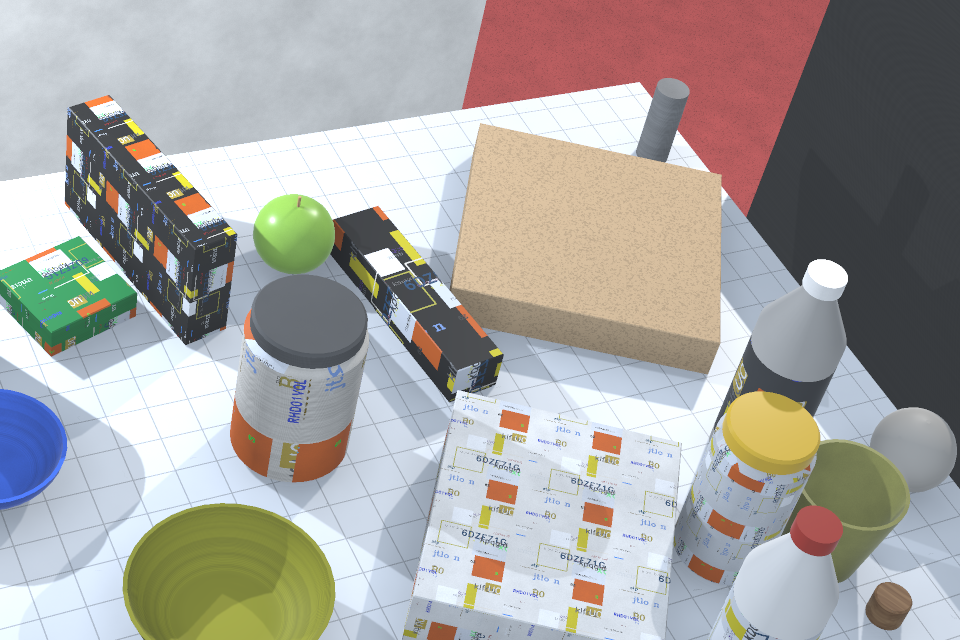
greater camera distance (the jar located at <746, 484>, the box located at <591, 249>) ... the box
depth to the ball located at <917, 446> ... 138 cm
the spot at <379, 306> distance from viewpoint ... 145 cm
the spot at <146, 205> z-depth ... 136 cm
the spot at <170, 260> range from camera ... 136 cm
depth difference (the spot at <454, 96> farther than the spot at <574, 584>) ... 90 cm
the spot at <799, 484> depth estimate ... 125 cm
